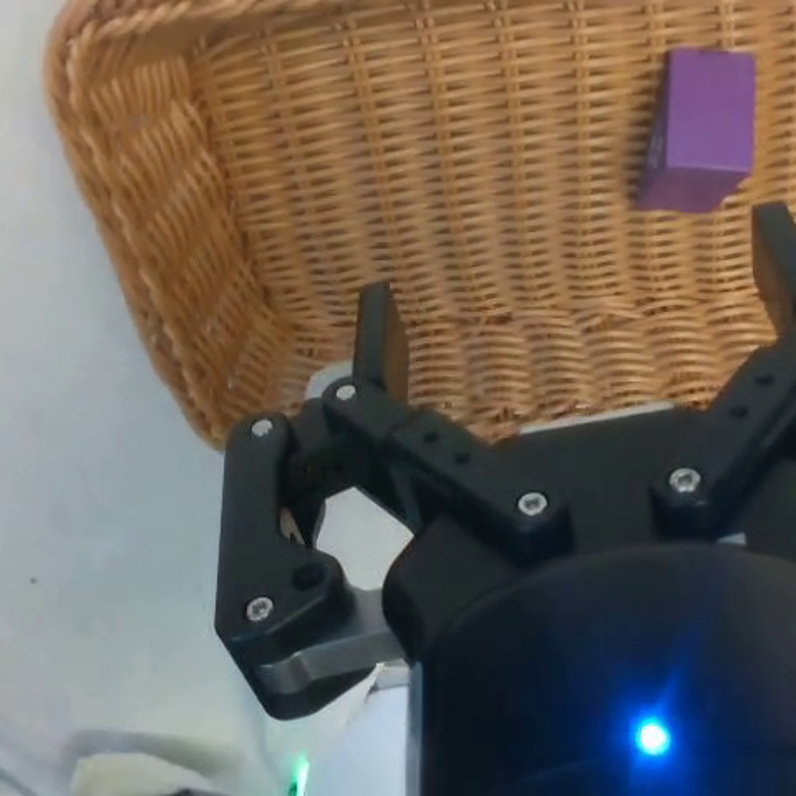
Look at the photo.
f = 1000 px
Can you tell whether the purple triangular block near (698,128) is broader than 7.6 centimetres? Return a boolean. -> False
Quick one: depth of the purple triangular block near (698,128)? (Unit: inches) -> 13.4
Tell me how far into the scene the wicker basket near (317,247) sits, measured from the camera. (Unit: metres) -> 0.400
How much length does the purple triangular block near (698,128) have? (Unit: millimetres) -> 59
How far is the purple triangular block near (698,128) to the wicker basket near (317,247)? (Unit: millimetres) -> 150
